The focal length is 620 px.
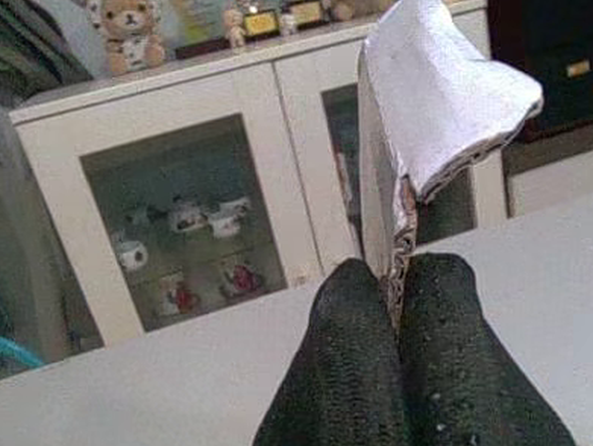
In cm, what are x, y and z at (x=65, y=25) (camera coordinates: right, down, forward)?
(-38.7, -33.3, 107.4)

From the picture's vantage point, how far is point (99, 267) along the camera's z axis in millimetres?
915

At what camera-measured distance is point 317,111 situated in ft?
3.035

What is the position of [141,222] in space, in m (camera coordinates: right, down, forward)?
(-0.231, 0.000, 0.946)

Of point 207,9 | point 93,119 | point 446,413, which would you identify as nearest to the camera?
point 446,413

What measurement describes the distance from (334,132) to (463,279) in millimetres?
886

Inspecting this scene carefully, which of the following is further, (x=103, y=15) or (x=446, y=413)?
(x=103, y=15)

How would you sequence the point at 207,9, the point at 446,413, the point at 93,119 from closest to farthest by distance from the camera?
the point at 446,413 < the point at 93,119 < the point at 207,9

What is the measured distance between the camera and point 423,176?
8.1 centimetres

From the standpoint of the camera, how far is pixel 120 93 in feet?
2.839

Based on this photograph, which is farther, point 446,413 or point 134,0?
point 134,0

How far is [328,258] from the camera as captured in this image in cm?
98.6

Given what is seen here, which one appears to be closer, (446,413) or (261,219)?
(446,413)

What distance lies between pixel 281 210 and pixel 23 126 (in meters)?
0.372

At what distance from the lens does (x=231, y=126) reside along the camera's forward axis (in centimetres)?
91.0

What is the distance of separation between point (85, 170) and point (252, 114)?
0.810ft

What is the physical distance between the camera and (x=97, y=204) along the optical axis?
2.972 feet

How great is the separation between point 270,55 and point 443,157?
84.7 cm

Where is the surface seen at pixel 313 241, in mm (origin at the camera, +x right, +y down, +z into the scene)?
(27, 31, 976)

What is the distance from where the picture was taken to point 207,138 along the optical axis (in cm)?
91.2

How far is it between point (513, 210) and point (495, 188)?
0.059m

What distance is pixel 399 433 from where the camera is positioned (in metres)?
0.061

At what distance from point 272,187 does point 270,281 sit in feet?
0.546
